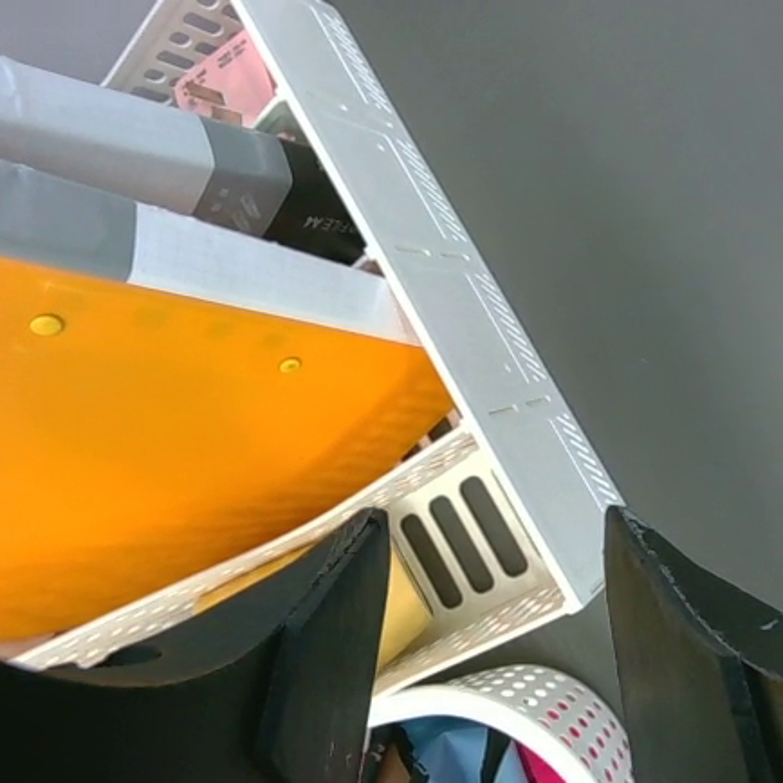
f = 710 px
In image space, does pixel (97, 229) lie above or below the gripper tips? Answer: above
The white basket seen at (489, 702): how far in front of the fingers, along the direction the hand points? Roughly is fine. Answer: ~0.02 m
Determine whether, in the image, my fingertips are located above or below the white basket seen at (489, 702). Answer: above
